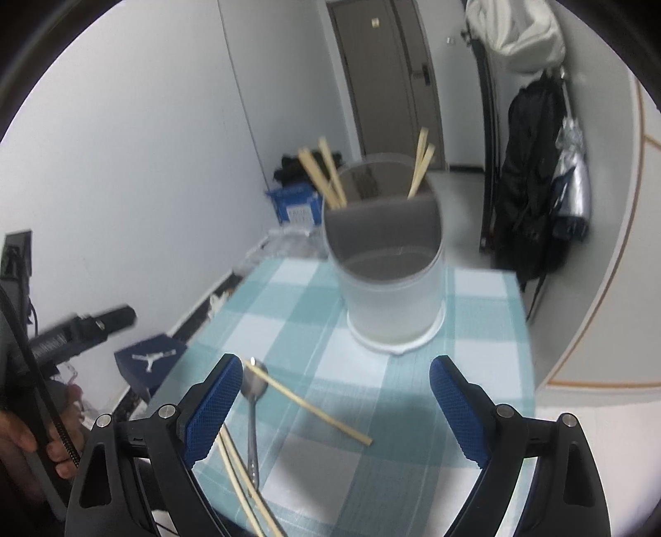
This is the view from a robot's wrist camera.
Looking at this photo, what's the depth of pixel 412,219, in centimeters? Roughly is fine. about 23 centimeters
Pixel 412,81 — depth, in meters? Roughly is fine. about 1.65 meters
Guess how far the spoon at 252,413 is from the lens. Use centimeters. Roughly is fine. about 23 centimeters
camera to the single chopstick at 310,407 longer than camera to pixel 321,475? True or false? true
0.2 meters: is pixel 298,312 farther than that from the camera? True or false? true
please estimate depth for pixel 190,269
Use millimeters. about 958 millimeters
